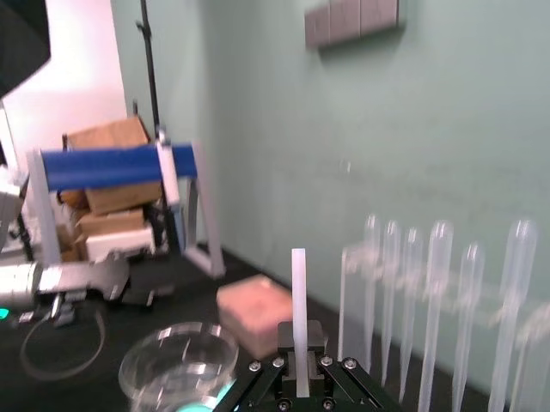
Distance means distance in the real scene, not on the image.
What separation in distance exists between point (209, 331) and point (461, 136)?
557mm

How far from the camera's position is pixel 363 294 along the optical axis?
0.325 m

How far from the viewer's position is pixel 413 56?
65.7 centimetres

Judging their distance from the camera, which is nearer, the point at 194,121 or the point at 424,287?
the point at 424,287

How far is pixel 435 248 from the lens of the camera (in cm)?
23.9

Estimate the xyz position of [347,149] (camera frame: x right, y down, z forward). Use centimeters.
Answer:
(17.1, -15.3, 83.5)

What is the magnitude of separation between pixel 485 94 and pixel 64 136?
1793mm

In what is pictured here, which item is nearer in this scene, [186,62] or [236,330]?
[236,330]

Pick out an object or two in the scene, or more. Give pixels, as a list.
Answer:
- rod (298, 310)

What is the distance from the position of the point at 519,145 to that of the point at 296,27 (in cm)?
63.2

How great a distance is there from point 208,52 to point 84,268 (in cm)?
113.5

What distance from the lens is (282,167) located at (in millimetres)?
1065

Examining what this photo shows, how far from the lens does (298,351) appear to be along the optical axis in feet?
0.504

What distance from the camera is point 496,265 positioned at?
0.601m

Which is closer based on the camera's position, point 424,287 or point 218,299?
point 424,287

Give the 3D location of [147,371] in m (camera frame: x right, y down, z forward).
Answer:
(-0.116, 0.142, 0.298)

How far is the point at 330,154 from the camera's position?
0.887 meters

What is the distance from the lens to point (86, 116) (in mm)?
2344
